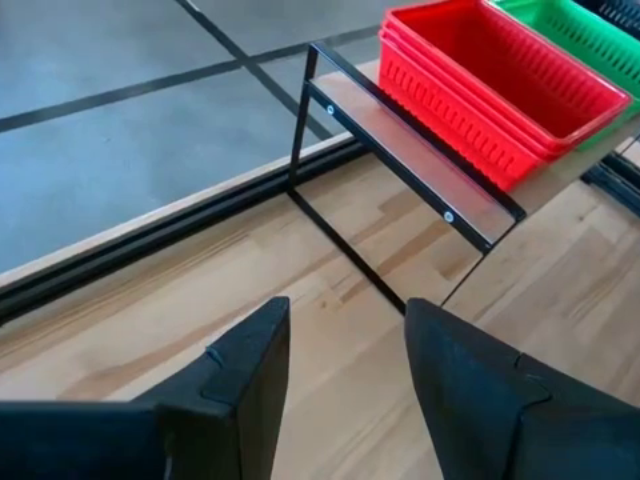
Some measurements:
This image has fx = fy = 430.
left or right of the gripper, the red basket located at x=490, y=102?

right

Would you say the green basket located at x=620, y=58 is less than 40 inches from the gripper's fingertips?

yes

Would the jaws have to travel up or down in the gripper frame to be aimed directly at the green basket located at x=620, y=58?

up

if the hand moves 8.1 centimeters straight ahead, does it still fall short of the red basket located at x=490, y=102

yes

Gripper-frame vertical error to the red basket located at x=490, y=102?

up 1.9 inches

